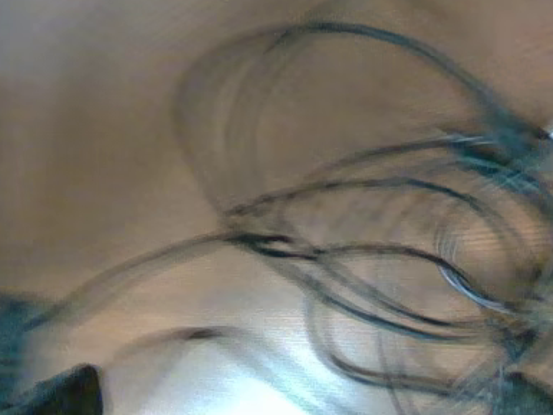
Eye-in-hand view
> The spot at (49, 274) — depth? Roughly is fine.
59 centimeters
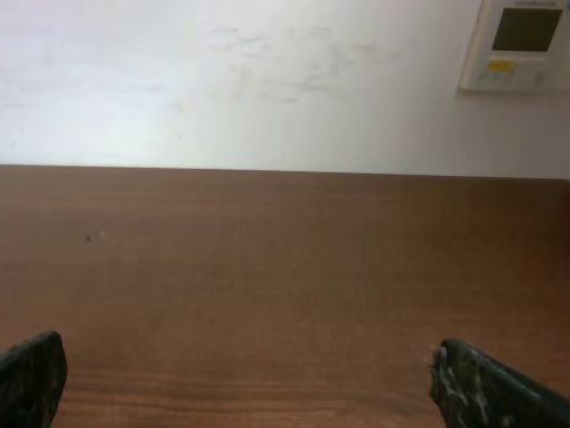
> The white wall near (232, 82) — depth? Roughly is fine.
56 centimeters
